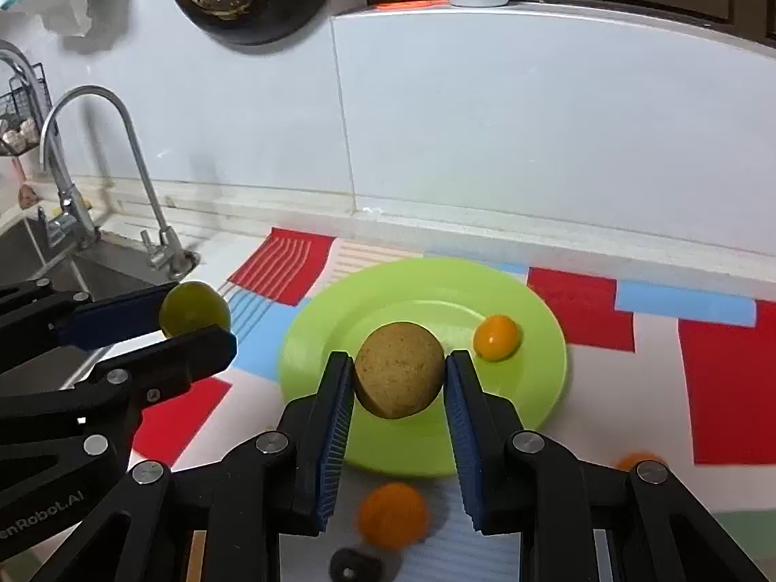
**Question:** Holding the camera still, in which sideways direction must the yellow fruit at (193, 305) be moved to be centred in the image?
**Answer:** right

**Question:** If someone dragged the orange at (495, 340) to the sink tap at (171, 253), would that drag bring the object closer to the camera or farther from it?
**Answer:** farther

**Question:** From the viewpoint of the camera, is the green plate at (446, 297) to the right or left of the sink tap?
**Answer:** right

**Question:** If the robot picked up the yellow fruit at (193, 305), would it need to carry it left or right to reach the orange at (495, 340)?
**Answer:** right

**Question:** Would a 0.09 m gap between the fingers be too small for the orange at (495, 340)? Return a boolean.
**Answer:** false

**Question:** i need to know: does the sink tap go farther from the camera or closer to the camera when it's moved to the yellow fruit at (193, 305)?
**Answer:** closer

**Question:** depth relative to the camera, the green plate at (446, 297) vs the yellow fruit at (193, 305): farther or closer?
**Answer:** farther

